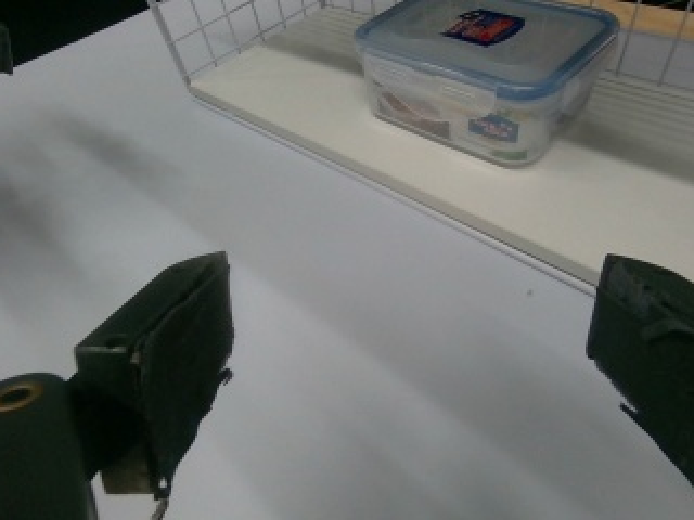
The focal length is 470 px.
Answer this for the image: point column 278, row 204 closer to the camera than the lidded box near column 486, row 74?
No.
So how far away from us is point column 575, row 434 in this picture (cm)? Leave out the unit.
17
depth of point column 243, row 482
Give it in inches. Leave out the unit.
7
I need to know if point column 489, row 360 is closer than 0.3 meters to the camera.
Yes.
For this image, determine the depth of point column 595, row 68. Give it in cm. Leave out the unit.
23
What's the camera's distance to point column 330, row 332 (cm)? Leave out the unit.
21
